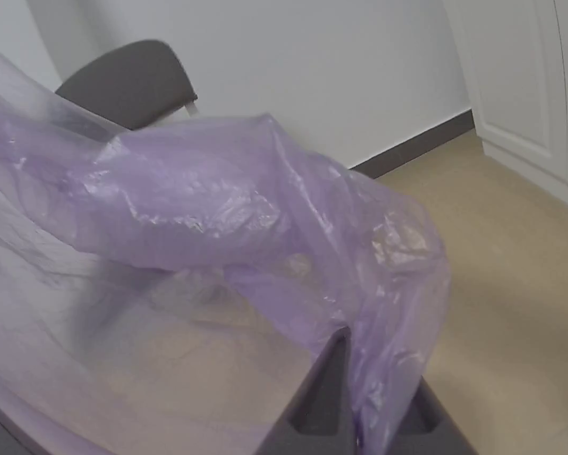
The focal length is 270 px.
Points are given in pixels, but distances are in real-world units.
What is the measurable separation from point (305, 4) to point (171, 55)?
471 millimetres

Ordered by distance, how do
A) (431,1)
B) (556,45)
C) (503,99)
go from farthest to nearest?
1. (431,1)
2. (503,99)
3. (556,45)

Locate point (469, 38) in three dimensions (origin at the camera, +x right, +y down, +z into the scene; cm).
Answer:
(48.0, -51.2, 51.9)

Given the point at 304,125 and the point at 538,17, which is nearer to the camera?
the point at 538,17

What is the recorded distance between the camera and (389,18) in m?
0.721

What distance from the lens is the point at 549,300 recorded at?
1.248 ft

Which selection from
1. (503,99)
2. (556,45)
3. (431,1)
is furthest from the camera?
(431,1)

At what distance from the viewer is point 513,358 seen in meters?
0.369

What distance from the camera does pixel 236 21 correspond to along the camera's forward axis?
0.758 metres

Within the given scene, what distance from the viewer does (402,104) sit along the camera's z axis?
0.890 m

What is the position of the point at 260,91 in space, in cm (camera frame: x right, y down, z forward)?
(-9.7, -45.6, 88.4)

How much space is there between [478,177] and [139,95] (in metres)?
0.993

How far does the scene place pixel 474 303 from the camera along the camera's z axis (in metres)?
0.492

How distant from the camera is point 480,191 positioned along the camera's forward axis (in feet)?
2.253

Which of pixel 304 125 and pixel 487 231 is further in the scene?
pixel 304 125

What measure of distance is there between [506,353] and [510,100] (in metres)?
0.609

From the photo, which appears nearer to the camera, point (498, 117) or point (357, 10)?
point (498, 117)

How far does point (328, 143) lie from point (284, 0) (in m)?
0.526

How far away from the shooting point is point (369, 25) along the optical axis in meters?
0.742

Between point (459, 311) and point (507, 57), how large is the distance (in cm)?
61.2

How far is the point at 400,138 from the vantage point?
3.166 ft

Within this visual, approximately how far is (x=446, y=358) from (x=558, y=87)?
1.994ft

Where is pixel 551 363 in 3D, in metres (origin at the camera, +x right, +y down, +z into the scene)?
(0.441, 0.266, 0.314)
